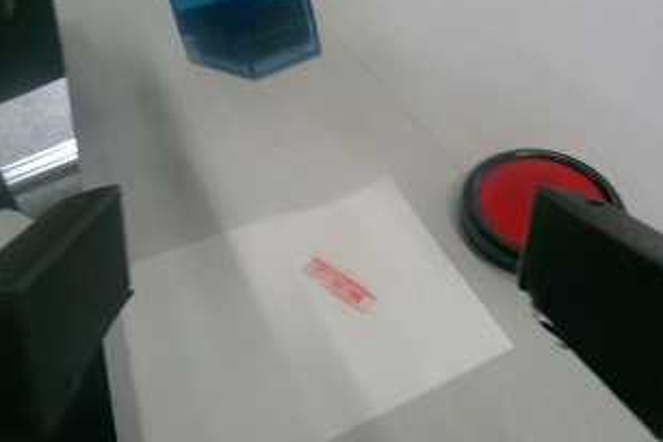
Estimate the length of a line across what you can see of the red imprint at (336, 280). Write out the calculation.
Physical span ≈ 3.4 cm
Edges: (311, 263), (371, 305)
Span in the image = √((371 − 311)² + (305 − 263)²) = 73 px
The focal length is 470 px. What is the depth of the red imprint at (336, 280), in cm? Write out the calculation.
Depth = focal length × physical span / span in the image = 470 × 3.4 / 73 = 21.9 cm
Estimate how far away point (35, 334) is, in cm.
6.3
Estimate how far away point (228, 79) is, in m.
0.33
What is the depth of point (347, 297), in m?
0.21
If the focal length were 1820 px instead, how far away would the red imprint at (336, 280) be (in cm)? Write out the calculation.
Depth = focal length × physical span / span in the image = 1820 × 3.4 / 73 = 84.8 cm
